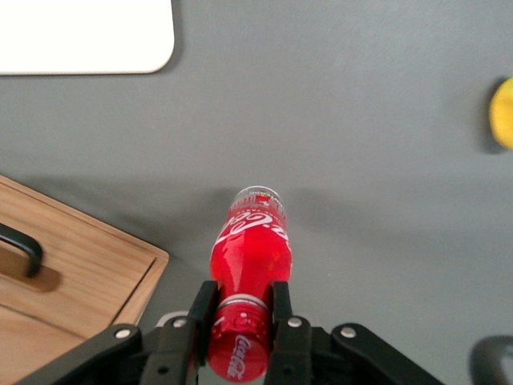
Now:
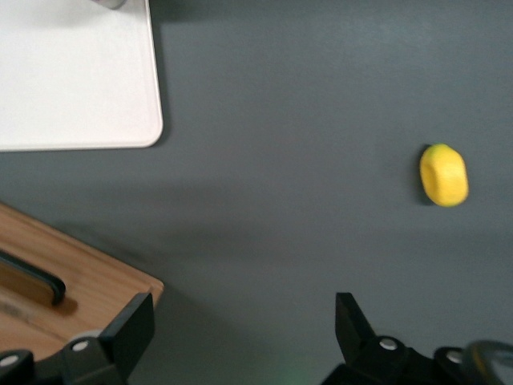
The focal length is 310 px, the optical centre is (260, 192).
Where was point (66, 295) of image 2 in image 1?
[45, 264]
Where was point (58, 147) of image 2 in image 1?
[28, 71]
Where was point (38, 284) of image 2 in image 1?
[4, 249]
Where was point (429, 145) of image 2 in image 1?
[507, 77]
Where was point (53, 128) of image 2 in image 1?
[19, 44]
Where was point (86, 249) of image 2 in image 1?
[69, 210]
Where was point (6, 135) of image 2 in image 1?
out of view
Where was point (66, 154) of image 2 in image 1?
[39, 82]
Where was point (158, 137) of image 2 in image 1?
[167, 60]
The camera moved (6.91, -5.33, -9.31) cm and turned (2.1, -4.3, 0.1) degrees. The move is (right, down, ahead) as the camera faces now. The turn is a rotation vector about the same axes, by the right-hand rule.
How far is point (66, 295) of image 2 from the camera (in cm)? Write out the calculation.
Match in image 1: (45, 264)
Lens distortion: small
Without the rotation = (45, 264) rotated by (-2.1, 4.3, -0.1) degrees = (76, 273)
Parallax in y = 273 − 295 = -22 px
Pixels from centre = 273 − 192 = 81 px
Depth = (focal length × move down − pixels from centre × move ahead) / parallax = (310 × (-5.33) − 81 × (-9.31)) / (-22) = (-1652.3 − (-754.11)) / (-22) = -898.19 / (-22) = 40.8 cm
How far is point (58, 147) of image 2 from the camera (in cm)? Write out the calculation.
Match in image 1: (28, 71)
Lens distortion: small
Without the rotation = (28, 71) rotated by (-2.1, 4.3, -0.1) degrees = (65, 90)
Parallax in y = 90 − 147 = -57 px
Pixels from centre = 90 − 192 = -102 px
Depth = (focal length × move down − pixels from centre × move ahead) / parallax = (310 × (-5.33) − (-102) × (-9.31)) / (-57) = (-1652.3 − 949.62) / (-57) = -2601.92 / (-57) = 45.6 cm
